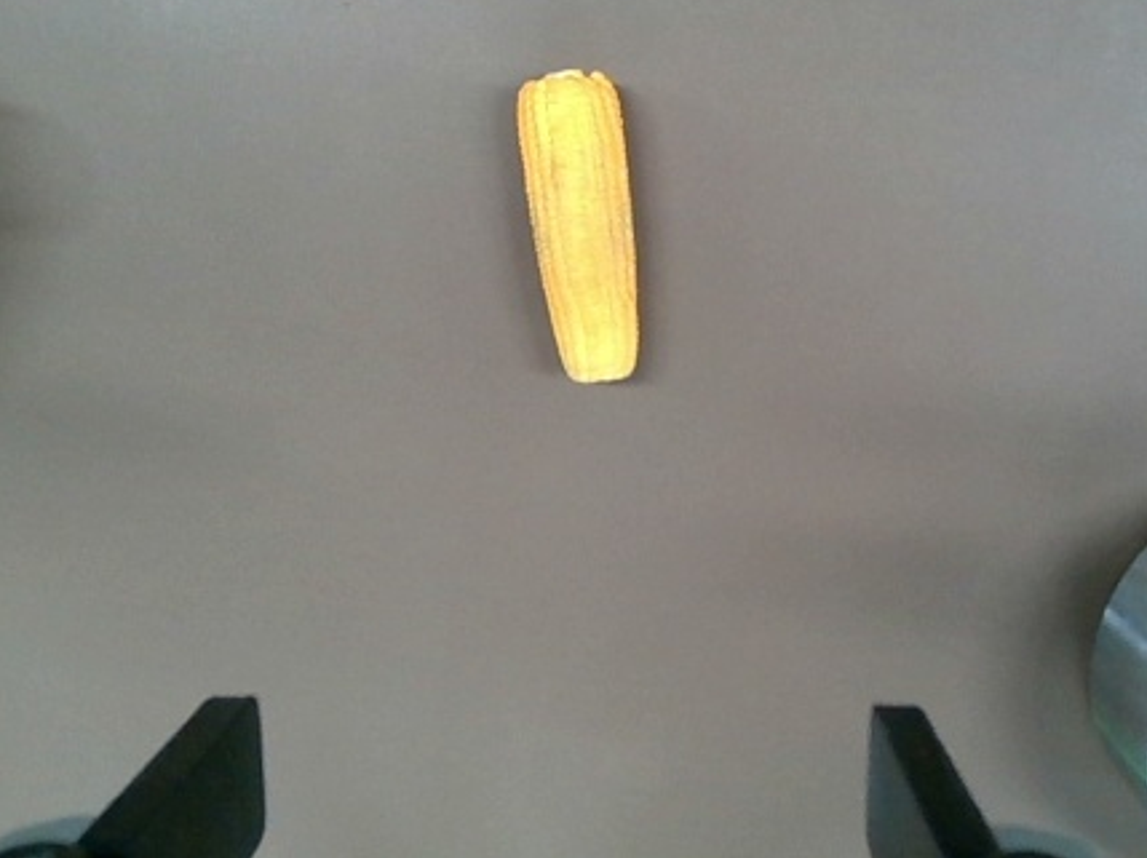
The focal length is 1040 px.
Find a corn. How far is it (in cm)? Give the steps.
Location: (568, 108)
Edge pixels: (565, 73), (595, 379)
Size in pixels = sqrt((595 - 565)^2 + (379 - 73)^2) = 307 px
Actual size ≈ 15.4 cm
Depth = focal length * actual size / size in pixels = 1040 * 15.4 / 307 = 52.2 cm
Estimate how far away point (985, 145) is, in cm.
53.2
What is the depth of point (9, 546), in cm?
59.0
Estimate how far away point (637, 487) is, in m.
0.577
